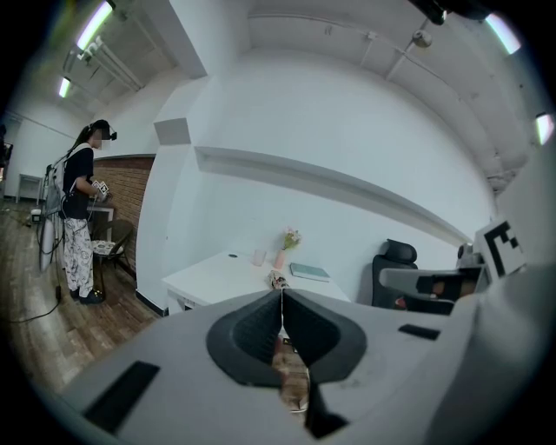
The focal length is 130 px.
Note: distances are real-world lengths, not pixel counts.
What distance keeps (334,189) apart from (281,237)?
21.86 inches

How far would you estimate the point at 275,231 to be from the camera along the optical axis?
3.147 feet

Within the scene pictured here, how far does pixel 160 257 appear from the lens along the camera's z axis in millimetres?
799

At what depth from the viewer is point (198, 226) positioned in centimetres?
99.1

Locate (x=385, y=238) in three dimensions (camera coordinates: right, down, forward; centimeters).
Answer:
(89.7, 13.7, 91.6)

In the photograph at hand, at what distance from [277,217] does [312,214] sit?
0.258 meters

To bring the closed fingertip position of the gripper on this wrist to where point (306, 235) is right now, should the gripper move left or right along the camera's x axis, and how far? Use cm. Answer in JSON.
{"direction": "right", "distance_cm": 19.8}

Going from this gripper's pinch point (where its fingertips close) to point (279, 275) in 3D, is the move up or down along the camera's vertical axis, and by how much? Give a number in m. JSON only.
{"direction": "down", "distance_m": 0.188}

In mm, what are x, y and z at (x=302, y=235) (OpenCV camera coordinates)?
(180, 101, 949)

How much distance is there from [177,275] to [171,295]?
7.8 centimetres

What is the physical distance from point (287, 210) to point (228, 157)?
659mm

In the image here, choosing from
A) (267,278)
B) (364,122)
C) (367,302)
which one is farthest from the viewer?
(367,302)

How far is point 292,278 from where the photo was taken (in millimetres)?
733

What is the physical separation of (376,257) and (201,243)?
4.509 ft

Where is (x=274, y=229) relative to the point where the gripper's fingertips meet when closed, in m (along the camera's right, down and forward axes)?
(-0.038, 0.003, 0.850)

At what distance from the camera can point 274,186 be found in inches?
38.01

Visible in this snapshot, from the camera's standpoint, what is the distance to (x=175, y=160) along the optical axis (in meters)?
0.816

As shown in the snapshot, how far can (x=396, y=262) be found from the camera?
813 mm

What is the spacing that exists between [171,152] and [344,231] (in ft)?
5.004

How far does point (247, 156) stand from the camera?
89.9cm

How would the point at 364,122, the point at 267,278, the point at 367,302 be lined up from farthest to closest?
the point at 367,302 → the point at 364,122 → the point at 267,278

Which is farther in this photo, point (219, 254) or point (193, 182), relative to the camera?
point (193, 182)

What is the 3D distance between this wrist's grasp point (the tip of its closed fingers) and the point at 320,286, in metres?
0.704

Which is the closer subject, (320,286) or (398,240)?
(320,286)

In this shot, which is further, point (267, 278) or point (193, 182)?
point (193, 182)

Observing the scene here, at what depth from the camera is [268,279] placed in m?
0.653

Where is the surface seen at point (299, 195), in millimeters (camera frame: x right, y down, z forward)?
(157, -203, 955)
